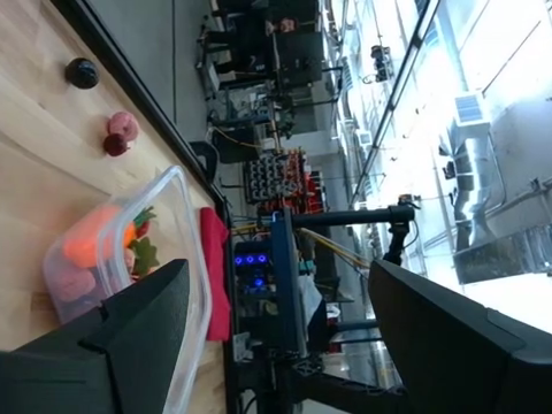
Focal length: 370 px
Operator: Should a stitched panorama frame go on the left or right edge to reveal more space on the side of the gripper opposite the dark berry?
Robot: right
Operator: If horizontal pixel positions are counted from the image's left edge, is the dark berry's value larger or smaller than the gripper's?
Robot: smaller
